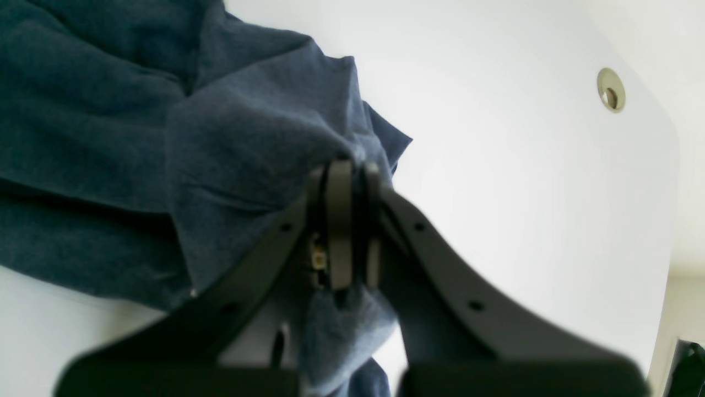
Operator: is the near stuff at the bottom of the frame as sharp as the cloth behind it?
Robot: No, the black parts nearest the camera are blurry while the cloth is fairly sharp.
Operator: Checking: how far is point (682, 328) from my camera right now (m)? Leave out the unit.
Robot: 0.998
Operator: Distance between the point near (137, 122) and point (133, 95) please
Use m. Leave out the unit.
Robot: 0.014
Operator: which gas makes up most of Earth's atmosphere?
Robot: nitrogen
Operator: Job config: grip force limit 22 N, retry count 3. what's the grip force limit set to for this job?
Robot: 22 N
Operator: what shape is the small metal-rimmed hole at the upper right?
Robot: round, looks oval at this angle
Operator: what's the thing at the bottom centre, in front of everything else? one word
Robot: gripper
